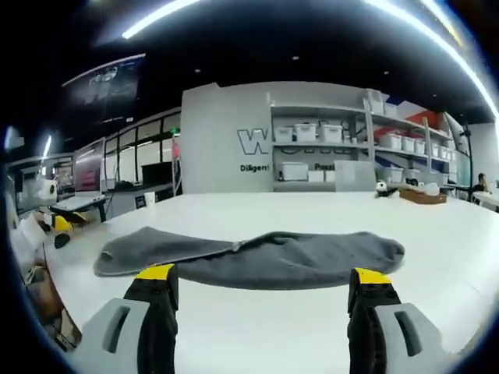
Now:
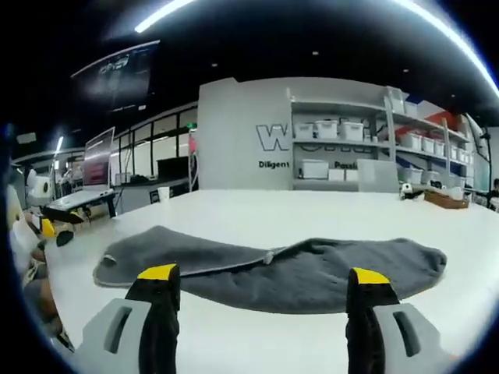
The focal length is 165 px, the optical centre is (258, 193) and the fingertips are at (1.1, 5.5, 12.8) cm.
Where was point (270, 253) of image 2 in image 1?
[236, 243]
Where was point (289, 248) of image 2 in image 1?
[254, 239]
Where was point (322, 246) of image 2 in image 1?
[284, 238]
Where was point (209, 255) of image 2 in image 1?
[190, 247]
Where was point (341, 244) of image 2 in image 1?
[302, 236]
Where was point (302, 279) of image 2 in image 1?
[266, 264]
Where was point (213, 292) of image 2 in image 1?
[194, 275]
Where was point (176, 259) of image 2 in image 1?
[164, 250]
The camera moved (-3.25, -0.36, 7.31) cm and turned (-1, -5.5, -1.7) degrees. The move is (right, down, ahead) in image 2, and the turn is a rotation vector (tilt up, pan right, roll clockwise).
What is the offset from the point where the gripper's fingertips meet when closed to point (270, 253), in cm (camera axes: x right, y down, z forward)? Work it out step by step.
Match in image 1: (236, 243)
Lens distortion: too large to triangulate
Depth by eye ~ 27.8 cm
Right of the camera ~ 2.2 cm
Down from the camera ~ 10.6 cm
Offset = (right, down, depth) - fingertips = (2.2, 10.6, 27.8) - (1.1, 5.5, 12.8) = (1.1, 5.1, 15.0) cm
Between the fingers? no
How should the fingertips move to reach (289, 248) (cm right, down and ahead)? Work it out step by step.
Match in image 1: (254, 239)
Lens distortion: too large to triangulate
Depth by eye ~ 29.1 cm
Right of the camera ~ 5.8 cm
Down from the camera ~ 10.1 cm
Offset = (right, down, depth) - fingertips = (5.8, 10.1, 29.1) - (1.1, 5.5, 12.8) = (4.7, 4.6, 16.3) cm
Between the fingers? no
